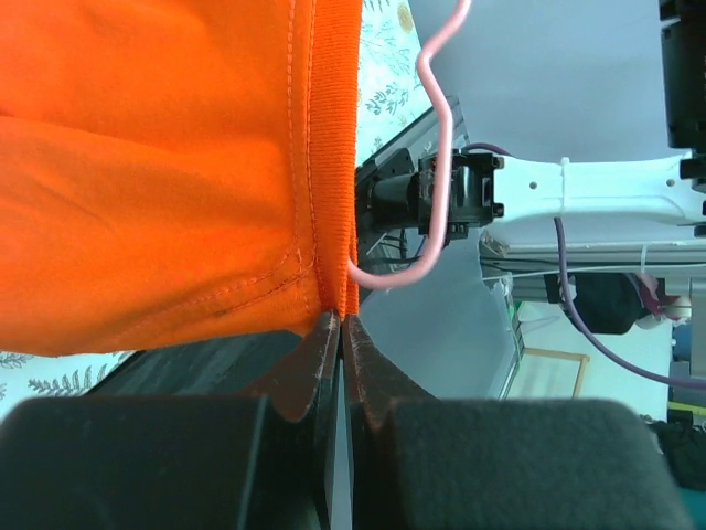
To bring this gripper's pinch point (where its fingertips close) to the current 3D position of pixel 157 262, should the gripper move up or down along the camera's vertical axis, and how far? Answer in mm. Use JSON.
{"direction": "up", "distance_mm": 21}

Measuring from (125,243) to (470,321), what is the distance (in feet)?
2.15

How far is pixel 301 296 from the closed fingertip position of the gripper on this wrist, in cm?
1.6

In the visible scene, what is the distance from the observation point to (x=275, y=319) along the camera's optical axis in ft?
0.51

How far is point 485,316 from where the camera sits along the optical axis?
794 mm

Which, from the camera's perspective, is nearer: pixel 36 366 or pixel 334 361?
pixel 334 361

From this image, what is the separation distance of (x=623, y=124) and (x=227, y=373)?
1.973ft

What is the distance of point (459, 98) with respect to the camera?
0.69 m

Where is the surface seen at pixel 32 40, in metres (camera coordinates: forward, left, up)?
(0.186, 0.136, 0.100)

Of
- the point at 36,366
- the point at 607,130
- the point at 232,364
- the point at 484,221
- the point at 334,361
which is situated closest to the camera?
the point at 334,361

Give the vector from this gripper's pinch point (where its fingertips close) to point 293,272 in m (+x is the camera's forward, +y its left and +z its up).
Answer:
(0.002, 0.016, 0.017)

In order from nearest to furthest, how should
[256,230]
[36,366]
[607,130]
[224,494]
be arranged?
[224,494], [256,230], [36,366], [607,130]

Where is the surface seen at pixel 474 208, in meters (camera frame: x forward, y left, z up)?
(0.406, -0.123, 0.057)

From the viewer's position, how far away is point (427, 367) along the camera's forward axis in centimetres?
62.9

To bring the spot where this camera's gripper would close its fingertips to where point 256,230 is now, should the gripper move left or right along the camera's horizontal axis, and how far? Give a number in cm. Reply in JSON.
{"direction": "left", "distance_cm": 3.2}

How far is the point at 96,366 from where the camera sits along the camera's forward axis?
0.28 m

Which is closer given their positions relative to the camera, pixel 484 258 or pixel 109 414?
pixel 109 414

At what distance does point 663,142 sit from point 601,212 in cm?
28.5

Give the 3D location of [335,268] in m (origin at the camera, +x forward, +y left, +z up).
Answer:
(0.144, 0.003, 0.000)

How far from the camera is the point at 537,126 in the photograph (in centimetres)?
65.1

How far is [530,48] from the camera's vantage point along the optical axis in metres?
0.59

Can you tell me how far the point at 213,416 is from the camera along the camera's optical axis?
33mm

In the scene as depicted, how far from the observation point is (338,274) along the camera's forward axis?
5.63 inches

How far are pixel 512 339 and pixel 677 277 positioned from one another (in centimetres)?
34.0

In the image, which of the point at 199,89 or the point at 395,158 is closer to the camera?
the point at 199,89

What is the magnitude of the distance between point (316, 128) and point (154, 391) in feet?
0.82

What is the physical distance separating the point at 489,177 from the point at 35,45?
349mm
